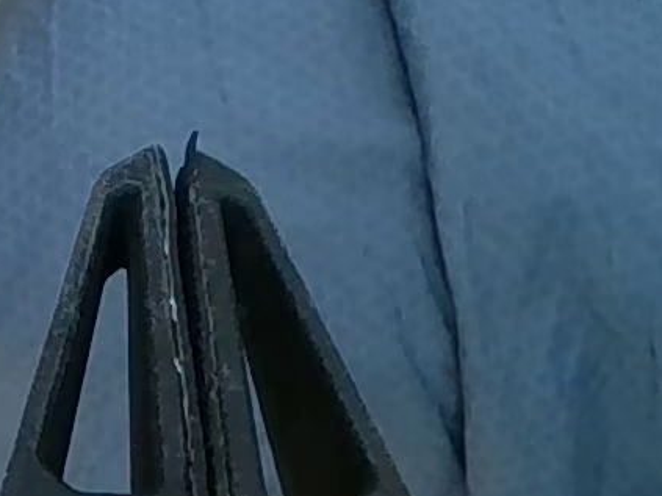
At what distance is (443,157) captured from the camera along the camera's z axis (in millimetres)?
334

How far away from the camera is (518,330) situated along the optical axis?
1.153ft

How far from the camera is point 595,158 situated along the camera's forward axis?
337 mm

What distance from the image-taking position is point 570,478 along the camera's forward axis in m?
0.385

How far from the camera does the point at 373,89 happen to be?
0.347m

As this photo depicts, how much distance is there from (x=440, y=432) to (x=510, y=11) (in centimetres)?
14.7

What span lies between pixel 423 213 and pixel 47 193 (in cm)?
12.1

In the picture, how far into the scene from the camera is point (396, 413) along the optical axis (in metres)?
0.373

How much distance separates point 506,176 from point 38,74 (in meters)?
0.153

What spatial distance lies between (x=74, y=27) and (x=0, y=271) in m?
0.088

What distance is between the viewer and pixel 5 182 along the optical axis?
0.321m

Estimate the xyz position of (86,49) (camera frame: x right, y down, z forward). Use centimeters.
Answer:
(-8.3, -6.8, 33.6)

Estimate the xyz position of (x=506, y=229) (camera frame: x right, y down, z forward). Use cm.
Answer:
(5.1, -0.6, 33.6)

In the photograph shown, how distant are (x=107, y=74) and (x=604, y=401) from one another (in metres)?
0.198

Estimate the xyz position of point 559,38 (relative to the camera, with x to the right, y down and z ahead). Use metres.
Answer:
(0.071, -0.069, 0.357)

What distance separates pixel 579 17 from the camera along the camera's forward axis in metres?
0.367

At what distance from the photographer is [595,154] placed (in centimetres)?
33.7

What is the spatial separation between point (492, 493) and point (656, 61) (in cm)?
15.6
